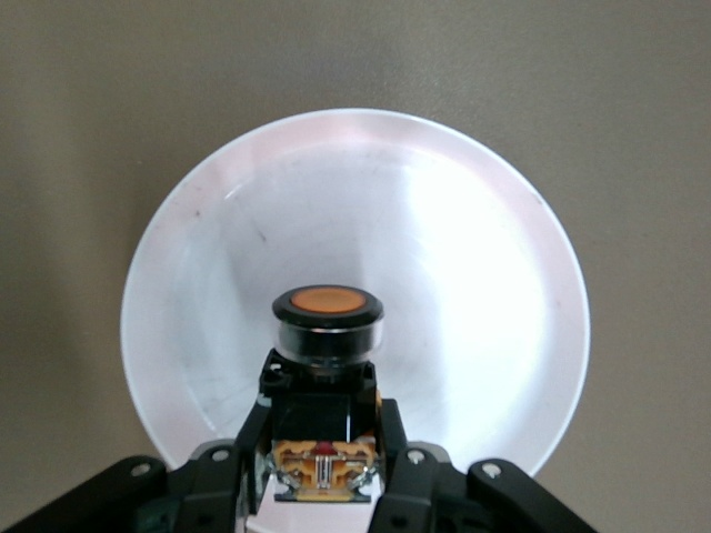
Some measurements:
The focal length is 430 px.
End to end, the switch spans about 7 cm.
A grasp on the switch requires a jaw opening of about 4 cm.
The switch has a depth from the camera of 13 cm.
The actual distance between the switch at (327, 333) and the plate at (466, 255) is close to 7 cm.
